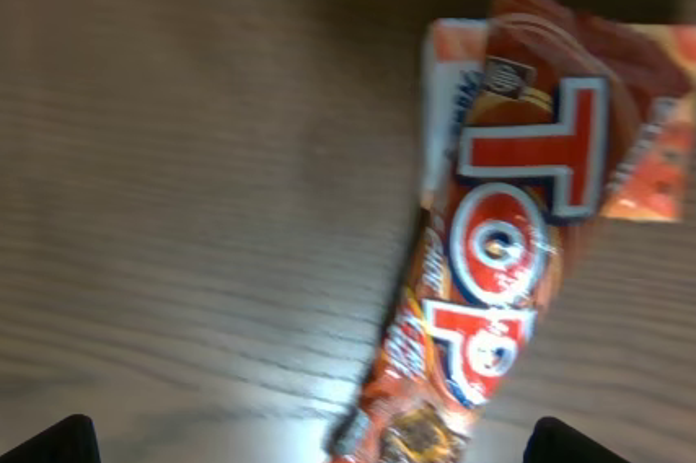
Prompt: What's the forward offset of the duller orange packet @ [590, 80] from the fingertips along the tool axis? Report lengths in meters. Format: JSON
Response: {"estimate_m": 0.062}

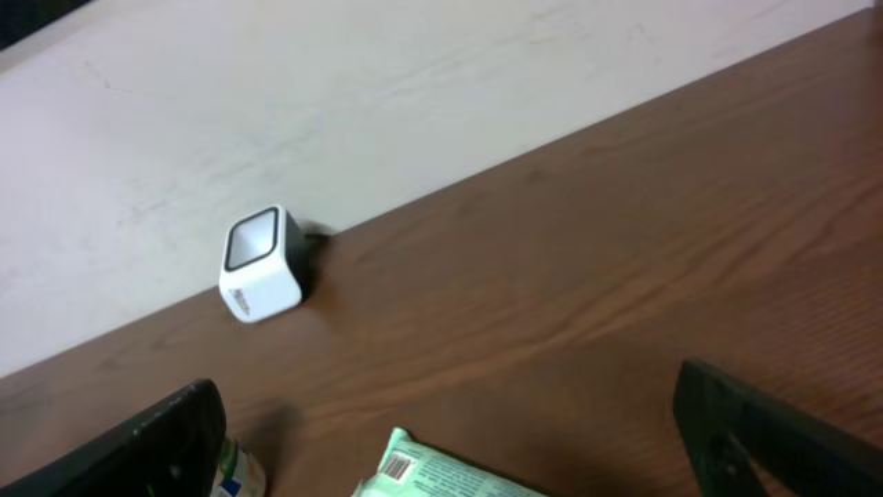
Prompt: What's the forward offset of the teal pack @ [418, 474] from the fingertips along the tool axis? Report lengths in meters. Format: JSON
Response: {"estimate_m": 0.102}

